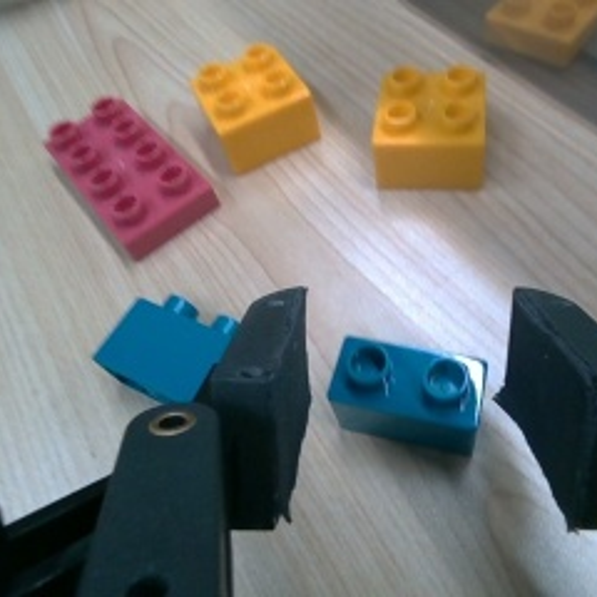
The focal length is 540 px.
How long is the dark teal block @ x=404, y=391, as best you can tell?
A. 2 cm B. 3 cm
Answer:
B.
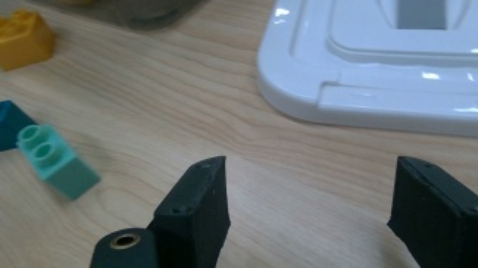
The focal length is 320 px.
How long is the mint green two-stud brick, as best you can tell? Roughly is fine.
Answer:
4 cm
